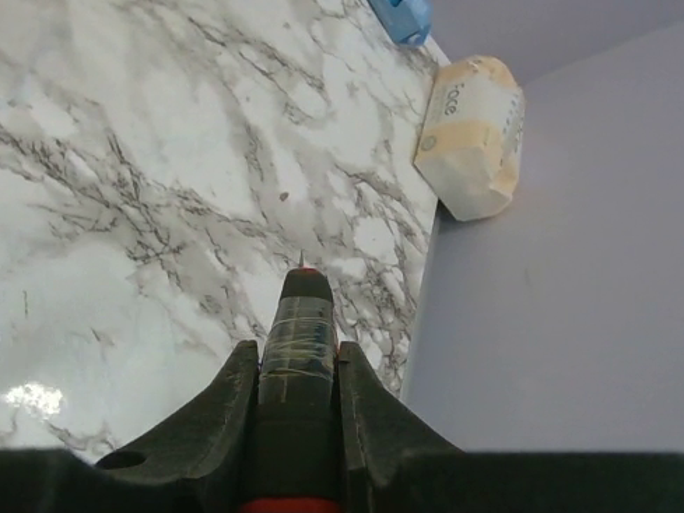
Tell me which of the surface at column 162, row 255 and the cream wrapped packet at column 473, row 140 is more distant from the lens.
the cream wrapped packet at column 473, row 140
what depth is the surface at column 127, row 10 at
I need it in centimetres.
32.8 cm
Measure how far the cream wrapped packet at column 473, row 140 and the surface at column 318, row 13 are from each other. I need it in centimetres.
17.4 cm
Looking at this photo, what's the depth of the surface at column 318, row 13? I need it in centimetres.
46.5 cm
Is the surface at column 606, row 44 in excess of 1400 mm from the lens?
no
